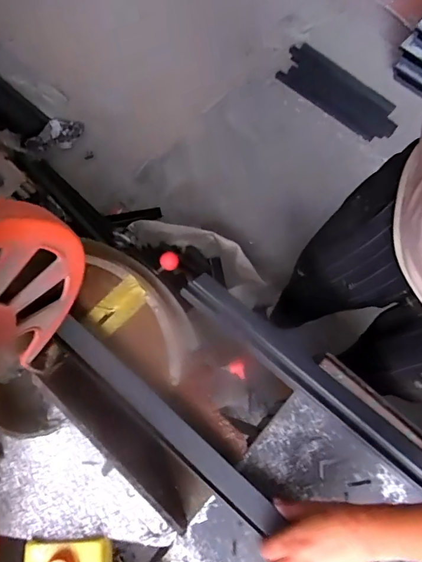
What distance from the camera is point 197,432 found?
62.8 centimetres

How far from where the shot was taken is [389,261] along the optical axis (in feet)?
2.021

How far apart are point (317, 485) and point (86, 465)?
0.319m

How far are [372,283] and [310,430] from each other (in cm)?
24.1

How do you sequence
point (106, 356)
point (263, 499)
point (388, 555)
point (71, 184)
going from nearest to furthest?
point (388, 555), point (263, 499), point (106, 356), point (71, 184)

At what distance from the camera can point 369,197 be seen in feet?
2.120

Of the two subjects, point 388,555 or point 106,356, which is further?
point 106,356

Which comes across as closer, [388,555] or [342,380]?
[388,555]

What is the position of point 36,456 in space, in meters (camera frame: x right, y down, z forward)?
(-0.229, 0.230, 0.565)

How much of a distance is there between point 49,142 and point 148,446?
1.238 meters

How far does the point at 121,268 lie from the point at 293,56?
1.419 metres

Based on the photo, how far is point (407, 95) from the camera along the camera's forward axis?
1660mm

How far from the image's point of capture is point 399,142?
1611mm

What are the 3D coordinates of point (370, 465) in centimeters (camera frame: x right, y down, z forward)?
(22.4, 26.0, 63.7)

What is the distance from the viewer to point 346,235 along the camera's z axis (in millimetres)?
691

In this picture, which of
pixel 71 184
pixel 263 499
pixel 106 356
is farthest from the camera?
pixel 71 184

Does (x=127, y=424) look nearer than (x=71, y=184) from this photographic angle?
Yes

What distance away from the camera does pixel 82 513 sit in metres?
0.576

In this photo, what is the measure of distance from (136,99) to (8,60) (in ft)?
2.024

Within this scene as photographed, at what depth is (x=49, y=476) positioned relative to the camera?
57.4 centimetres

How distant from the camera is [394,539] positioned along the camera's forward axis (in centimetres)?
47.5

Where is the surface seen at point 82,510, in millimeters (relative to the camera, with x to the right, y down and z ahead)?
(-170, 303, 576)

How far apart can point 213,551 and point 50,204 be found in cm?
108.7
